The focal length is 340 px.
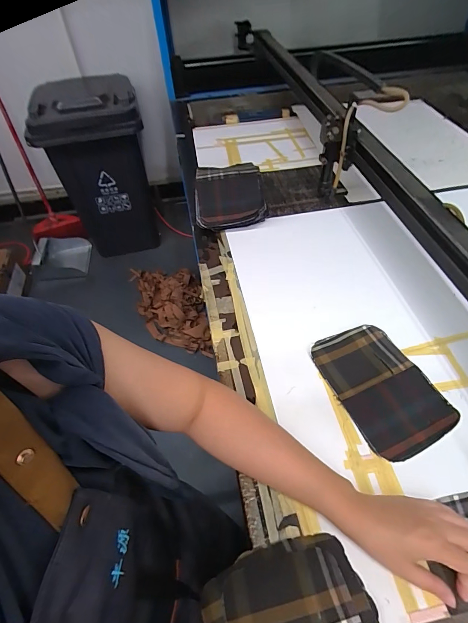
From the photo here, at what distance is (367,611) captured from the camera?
1.130 feet

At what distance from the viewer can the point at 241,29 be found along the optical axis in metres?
1.011

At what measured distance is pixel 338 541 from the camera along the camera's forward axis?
0.393m

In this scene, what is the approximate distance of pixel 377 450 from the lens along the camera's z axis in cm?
45.1

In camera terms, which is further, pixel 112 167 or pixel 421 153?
pixel 112 167

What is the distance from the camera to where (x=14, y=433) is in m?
0.217

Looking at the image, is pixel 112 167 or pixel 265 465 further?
pixel 112 167

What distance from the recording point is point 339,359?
53.1 centimetres

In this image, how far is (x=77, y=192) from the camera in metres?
1.426

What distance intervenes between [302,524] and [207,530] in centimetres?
20.7

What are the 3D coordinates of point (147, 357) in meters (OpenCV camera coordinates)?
(-0.097, 0.051, 0.380)

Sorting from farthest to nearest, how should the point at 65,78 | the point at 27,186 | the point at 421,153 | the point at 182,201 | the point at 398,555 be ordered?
the point at 182,201 > the point at 27,186 > the point at 65,78 > the point at 421,153 > the point at 398,555

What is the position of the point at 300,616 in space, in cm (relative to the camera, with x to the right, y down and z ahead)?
(6.8, 31.2, 34.4)

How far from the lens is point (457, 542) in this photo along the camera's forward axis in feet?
1.153

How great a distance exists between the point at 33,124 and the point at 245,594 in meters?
1.405

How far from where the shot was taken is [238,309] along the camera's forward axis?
1.985ft

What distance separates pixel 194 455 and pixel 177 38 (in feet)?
4.788

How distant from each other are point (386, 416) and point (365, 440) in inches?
1.89

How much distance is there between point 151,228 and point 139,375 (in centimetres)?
142.2

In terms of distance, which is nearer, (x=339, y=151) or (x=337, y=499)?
(x=337, y=499)

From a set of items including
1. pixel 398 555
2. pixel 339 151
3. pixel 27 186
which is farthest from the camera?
pixel 27 186

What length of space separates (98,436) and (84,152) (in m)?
1.256

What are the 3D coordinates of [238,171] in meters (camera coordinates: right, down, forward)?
(0.009, -0.303, 0.731)
